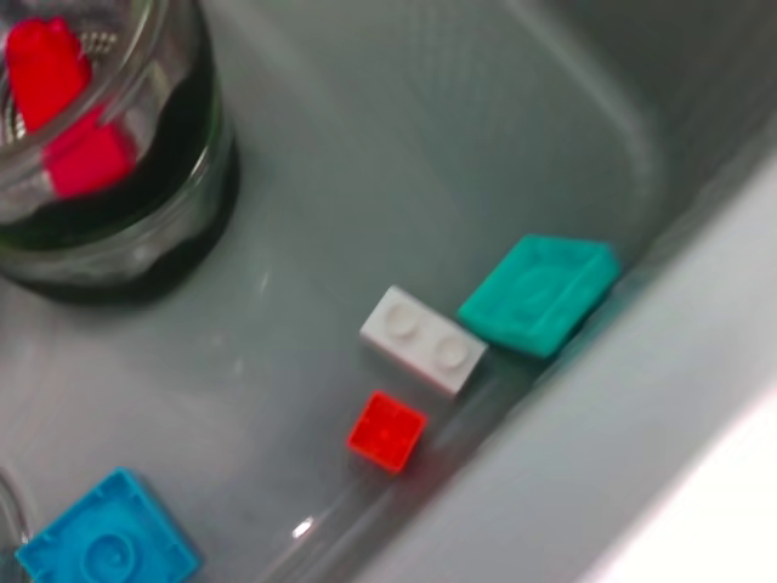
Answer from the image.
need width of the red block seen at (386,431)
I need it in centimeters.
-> 1.6 cm
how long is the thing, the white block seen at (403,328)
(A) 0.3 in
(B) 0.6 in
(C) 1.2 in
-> C
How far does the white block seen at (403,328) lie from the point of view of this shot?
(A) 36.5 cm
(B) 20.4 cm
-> B
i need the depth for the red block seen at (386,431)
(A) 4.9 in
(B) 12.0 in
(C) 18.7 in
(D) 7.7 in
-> D
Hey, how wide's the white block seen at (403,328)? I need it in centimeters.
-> 1.7 cm
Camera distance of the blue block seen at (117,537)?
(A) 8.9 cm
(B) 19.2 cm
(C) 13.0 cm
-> B
